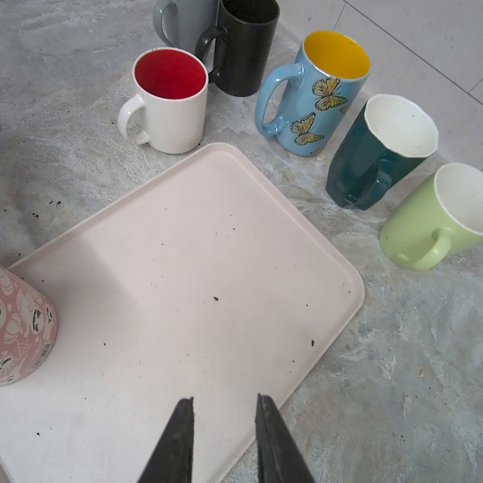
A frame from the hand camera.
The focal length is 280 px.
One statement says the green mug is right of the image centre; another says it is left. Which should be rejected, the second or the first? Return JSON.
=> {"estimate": "the second"}
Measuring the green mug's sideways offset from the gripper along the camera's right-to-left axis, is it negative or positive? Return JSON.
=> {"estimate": "negative"}
